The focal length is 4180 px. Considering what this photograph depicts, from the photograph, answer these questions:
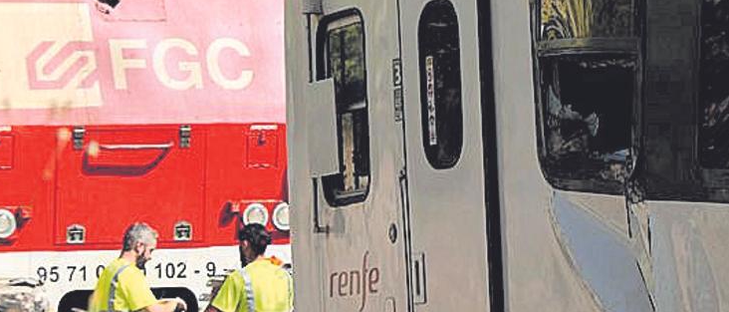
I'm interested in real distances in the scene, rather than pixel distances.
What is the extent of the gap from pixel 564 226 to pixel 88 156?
8.70m

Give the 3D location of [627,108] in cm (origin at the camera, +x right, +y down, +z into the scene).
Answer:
(65, -12, 1027)

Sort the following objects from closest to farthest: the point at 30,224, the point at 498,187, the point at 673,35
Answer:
the point at 673,35 < the point at 498,187 < the point at 30,224

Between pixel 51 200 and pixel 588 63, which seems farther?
pixel 51 200

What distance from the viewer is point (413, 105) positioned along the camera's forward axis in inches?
503

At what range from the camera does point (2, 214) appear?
64.4 feet

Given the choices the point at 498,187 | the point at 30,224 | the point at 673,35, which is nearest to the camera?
the point at 673,35

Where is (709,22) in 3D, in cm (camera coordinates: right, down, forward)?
(79, -31, 961)

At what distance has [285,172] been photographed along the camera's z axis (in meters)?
20.6

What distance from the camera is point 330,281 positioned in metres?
14.9

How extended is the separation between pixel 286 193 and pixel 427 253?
7986 millimetres

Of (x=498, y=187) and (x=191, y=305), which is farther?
(x=191, y=305)

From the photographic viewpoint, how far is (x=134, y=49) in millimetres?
20256

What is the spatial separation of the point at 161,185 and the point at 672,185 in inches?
417

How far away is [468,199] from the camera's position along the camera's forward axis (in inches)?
472

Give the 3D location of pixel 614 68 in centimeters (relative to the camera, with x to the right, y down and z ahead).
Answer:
(62, -22, 1036)

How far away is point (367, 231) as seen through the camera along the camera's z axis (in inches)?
549

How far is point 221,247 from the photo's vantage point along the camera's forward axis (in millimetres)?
20504

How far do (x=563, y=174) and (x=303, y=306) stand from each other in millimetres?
4778

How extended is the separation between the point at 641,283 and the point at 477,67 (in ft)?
6.14

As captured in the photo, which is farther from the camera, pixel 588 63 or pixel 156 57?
pixel 156 57

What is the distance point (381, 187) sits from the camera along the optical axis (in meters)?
13.5

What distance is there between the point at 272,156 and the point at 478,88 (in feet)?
28.6
